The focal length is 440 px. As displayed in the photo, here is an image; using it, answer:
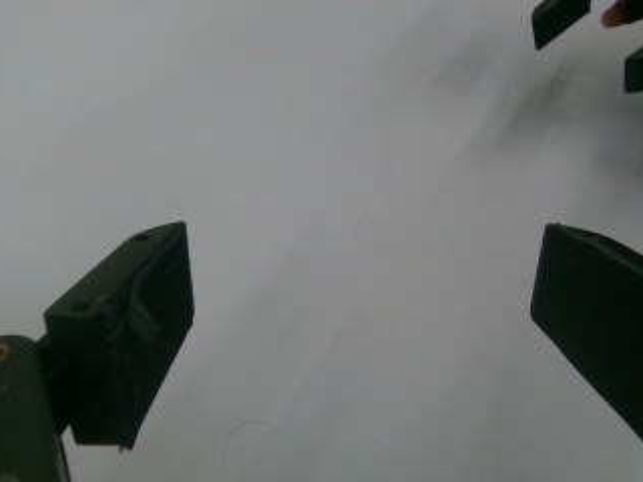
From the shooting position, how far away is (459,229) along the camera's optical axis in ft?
0.814

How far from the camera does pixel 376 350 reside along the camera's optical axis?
205mm

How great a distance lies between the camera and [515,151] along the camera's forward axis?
0.945 ft

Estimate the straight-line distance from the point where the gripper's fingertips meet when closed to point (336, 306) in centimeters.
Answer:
10.5

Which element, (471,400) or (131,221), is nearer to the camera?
(471,400)

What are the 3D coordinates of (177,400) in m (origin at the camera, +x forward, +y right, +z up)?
(0.183, -0.061, -0.068)

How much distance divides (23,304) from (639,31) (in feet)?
1.671

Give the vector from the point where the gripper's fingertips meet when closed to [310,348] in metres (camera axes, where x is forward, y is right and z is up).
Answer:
(0.089, -0.014, -0.043)

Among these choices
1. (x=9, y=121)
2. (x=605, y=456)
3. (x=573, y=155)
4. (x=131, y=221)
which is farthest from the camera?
(x=573, y=155)

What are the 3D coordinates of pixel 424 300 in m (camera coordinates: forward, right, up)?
(0.222, 0.052, -0.030)

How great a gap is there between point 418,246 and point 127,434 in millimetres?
191

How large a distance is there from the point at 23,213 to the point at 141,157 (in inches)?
2.67

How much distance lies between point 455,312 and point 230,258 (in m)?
0.117

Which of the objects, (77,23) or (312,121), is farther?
(77,23)

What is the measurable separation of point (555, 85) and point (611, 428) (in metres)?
0.249

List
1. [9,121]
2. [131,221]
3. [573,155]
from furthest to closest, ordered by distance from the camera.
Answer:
[573,155] > [9,121] > [131,221]

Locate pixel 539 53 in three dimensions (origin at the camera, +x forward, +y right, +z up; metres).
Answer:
(0.353, 0.177, 0.153)

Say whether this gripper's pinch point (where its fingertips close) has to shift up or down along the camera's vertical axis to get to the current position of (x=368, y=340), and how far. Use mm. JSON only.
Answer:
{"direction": "down", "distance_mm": 41}

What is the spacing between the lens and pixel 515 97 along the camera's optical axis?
1.048 feet

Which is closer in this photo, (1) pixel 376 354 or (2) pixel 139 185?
(1) pixel 376 354

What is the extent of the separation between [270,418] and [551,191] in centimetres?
21.5

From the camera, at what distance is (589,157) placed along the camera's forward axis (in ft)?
0.960

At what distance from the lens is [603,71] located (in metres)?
0.349

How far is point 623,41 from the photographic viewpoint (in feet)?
1.229

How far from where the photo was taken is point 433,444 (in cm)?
18.5

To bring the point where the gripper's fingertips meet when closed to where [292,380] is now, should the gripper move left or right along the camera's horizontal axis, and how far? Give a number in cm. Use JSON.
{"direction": "left", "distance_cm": 2.2}

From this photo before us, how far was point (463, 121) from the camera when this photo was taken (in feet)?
0.982
